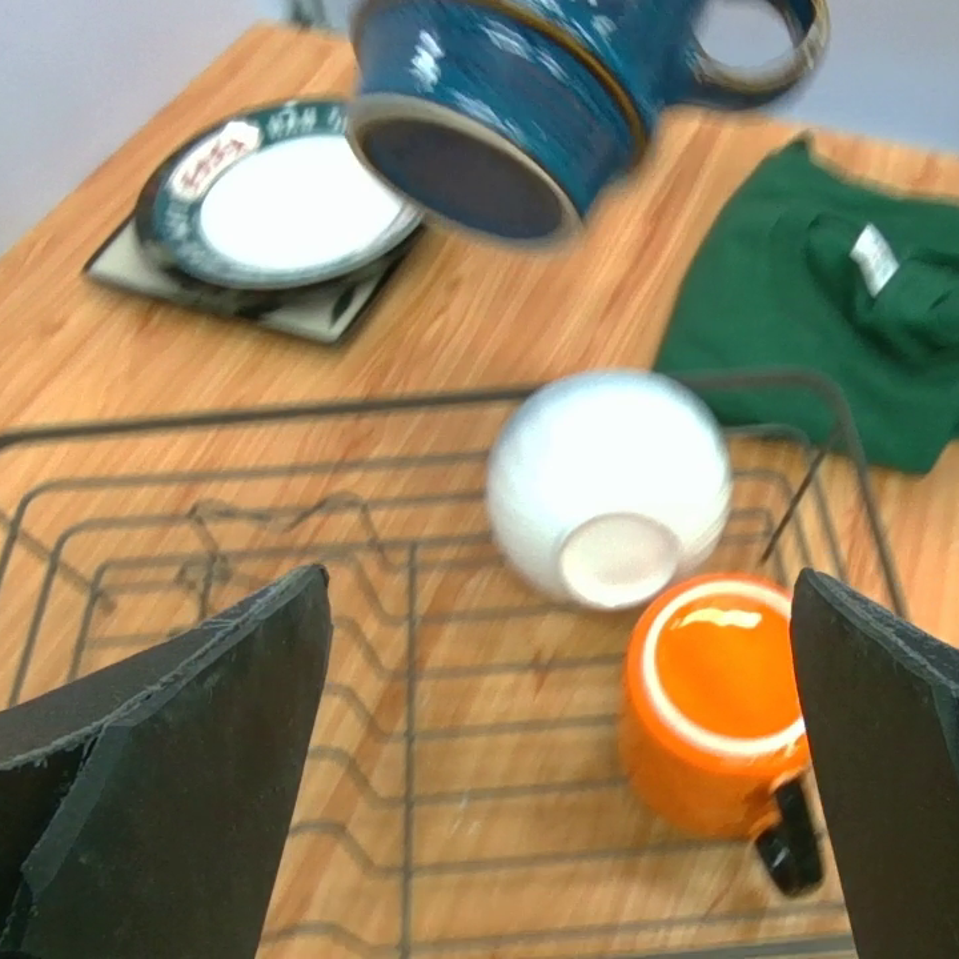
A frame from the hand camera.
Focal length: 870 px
- Hey, is the dark blue mug near (514,88) within 0.2 metres of your fingertips right now? True or false?
- true
- How far must I translate sideways so my jaws align with the orange mug near (709,727), in m?
- right 0.053 metres
- Going 0.1 metres along the direction the fingers point: short of the orange mug near (709,727) still? True or false?
- false
